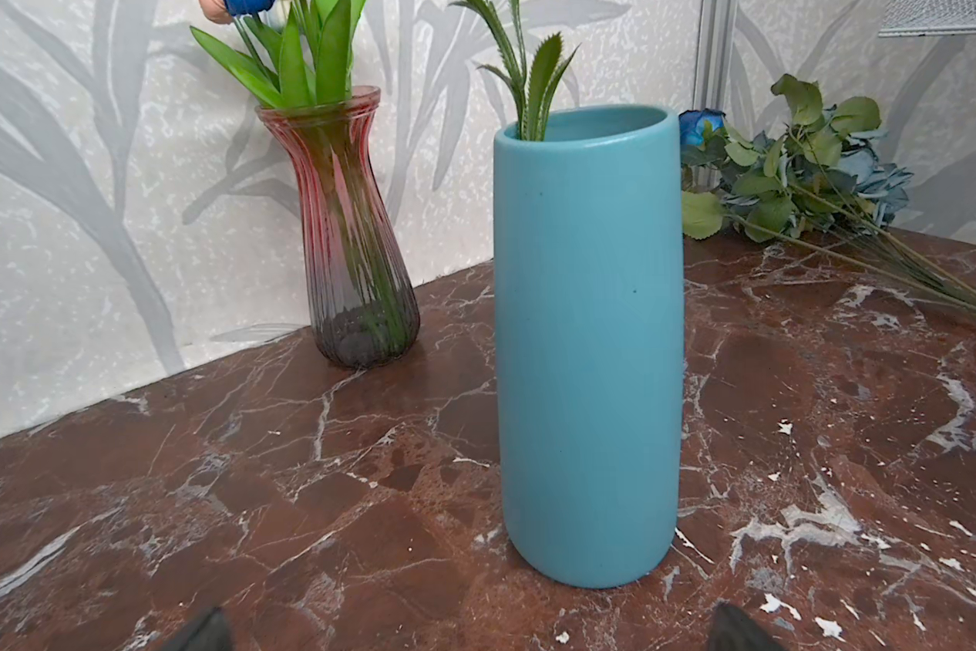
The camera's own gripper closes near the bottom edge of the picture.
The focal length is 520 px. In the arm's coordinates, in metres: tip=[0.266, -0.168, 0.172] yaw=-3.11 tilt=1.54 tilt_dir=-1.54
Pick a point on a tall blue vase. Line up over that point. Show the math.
Tall blue vase: pixel (587, 352)
Going straight down, the gripper lands: below the picture
Offset right in the picture ≈ 0.050 m
Offset up in the picture ≈ 0.128 m
Picture right, in the arm's axes = (cos(yaw), sin(yaw)) = (cos(-3.11), sin(-3.11)) = (-1.000, -0.032)
Picture up, in the arm's axes = (-sin(yaw), cos(yaw)) = (0.032, -1.000)
Move = offset right · picture right + offset up · picture up = 0.050 · (-1.000, -0.032) + 0.128 · (0.032, -1.000) = (-0.046, -0.130) m
Goal = tip + move = (0.266, -0.168) + (-0.046, -0.130) = (0.220, -0.298) m
Distance to move = √((-0.046)² + (-0.130)²) = 0.138 m
Lined up before moving (within 0.02 m)? 0.138 ≥ 0.02, so no
